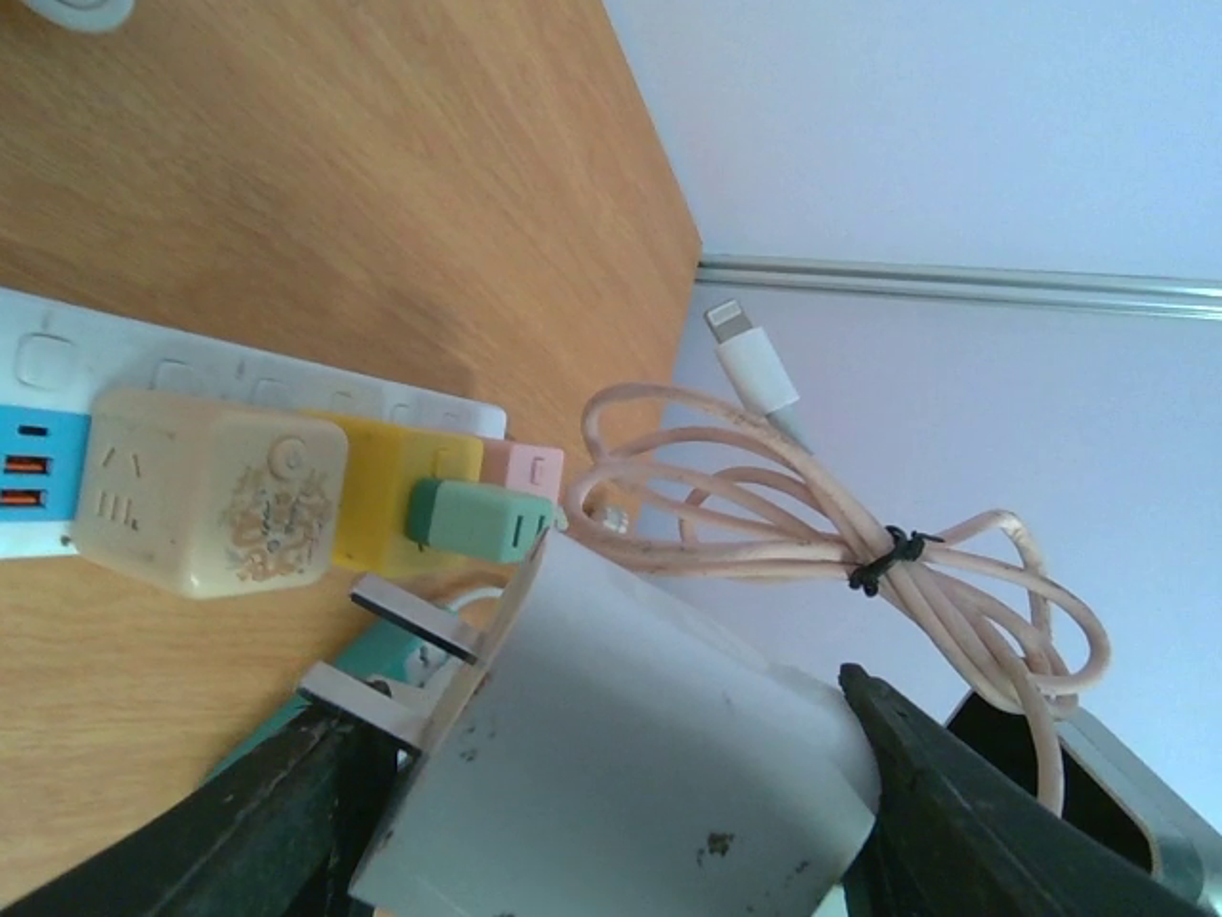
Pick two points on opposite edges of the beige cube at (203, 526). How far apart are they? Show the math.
Real span ~ 5.7 cm
Edges: (192, 597), (224, 401)
Span in pixels = sqrt((224 - 192)**2 + (597 - 401)**2) = 199 px
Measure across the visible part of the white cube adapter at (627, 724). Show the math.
Real span ~ 5.2 cm
Edges: (382, 724), (856, 724)
Span in pixels = 856 - 382 = 474 px
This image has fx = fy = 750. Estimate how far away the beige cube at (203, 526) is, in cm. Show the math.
Distance = focal length * real span / span in pixels = 750 * 5.7 / 199 = 21.5 cm
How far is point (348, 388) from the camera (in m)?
0.34
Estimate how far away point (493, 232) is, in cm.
47.6
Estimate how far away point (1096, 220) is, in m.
0.67
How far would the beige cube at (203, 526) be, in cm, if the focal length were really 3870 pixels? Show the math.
Distance = focal length * real span / span in pixels = 3870 * 5.7 / 199 = 110.8 cm
